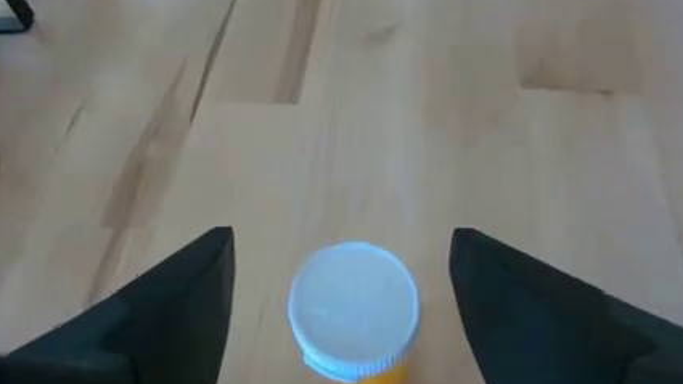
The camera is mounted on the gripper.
1. How much jaw opening does the white cap require?
[A] 0.050 m [B] 0.026 m
B
2. Estimate the distance from the camera to the white cap.
[A] 0.147 m [B] 0.071 m [C] 0.103 m
C
